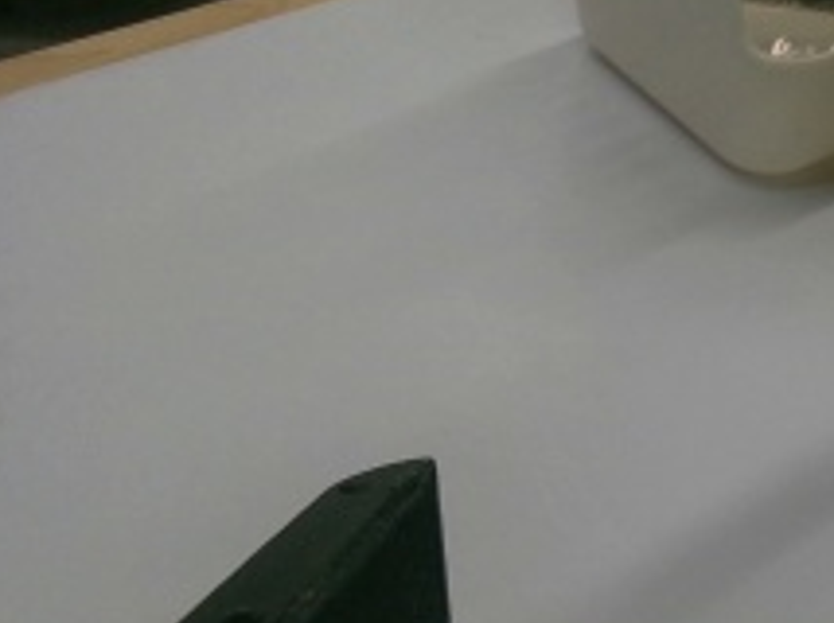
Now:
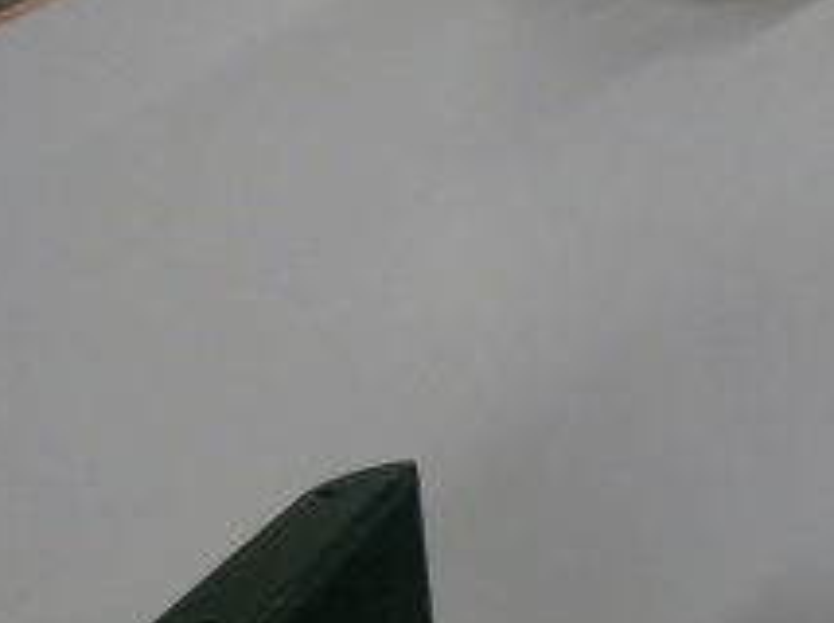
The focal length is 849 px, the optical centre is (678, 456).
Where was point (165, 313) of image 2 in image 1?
[244, 404]
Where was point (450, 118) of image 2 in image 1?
[517, 257]
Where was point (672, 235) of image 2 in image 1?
[717, 401]
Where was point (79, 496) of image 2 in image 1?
[162, 574]
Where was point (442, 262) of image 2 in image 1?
[512, 395]
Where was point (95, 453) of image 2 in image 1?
[177, 534]
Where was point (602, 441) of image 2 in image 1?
[658, 581]
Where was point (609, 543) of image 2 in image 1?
out of view
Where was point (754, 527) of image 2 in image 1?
out of view
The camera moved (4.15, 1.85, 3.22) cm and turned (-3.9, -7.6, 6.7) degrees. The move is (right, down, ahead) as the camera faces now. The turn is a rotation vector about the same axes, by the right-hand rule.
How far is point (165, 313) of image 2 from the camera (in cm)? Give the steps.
In image 1: (244, 404)
Lens distortion: small
With the camera's turn undone = (244, 404) rotated by (3.9, 7.6, -6.7) degrees = (370, 392)
Shift in x = 370 - 165 = 205 px
Pixels from centre = 370 - 678 = -308 px
Depth = (focal length * move right - pixels from centre * move ahead) / shift = (849 * 4.15 - (-308) * 3.22) / 205 = (3523.35 - (-991.76)) / 205 = 4515.11 / 205 = 22.0 cm
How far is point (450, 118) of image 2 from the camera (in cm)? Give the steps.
In image 1: (517, 257)
Lens distortion: small
With the camera's turn undone = (517, 257) rotated by (3.9, 7.6, -6.7) degrees = (604, 213)
Shift in x = 604 - 450 = 154 px
Pixels from centre = 604 - 678 = -74 px
Depth = (focal length * move right - pixels from centre * move ahead) / shift = (849 * 4.15 - (-74) * 3.22) / 154 = (3523.35 - (-238.28)) / 154 = 3761.63 / 154 = 24.4 cm
